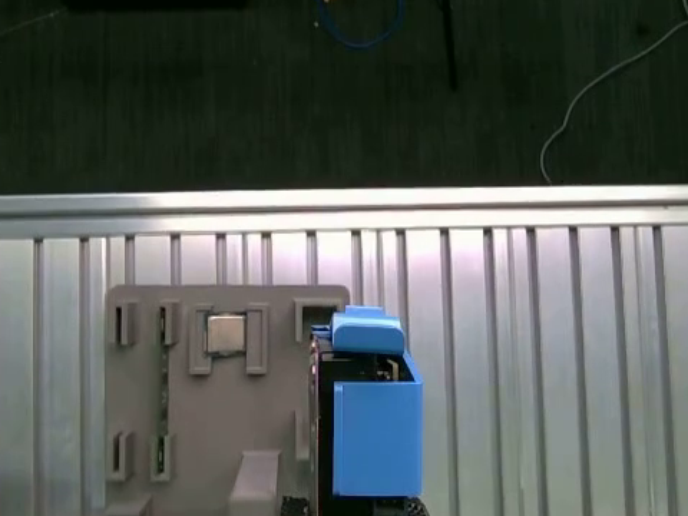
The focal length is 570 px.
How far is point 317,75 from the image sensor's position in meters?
1.343

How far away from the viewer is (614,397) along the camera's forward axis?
0.510 metres

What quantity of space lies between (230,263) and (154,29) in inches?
41.16

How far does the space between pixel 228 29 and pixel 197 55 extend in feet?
0.316

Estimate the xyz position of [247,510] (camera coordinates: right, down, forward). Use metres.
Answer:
(-0.059, 0.154, 0.337)

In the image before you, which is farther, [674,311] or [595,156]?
[595,156]

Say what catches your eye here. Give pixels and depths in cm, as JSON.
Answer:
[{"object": "grey fixture plate", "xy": [185, 465], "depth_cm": 46.4}]

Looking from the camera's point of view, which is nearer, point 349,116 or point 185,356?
point 185,356

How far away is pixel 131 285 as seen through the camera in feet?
1.558

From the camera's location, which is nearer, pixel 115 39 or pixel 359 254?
pixel 359 254

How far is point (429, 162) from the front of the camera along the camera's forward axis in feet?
4.433

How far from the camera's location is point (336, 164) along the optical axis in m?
1.328

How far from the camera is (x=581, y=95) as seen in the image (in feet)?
4.631

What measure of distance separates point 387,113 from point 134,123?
58.9cm

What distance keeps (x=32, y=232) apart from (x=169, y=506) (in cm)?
26.1

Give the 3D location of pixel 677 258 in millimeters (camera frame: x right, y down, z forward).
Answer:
(305, 1, 528)

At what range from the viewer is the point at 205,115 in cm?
131.1

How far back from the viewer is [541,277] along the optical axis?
516 mm
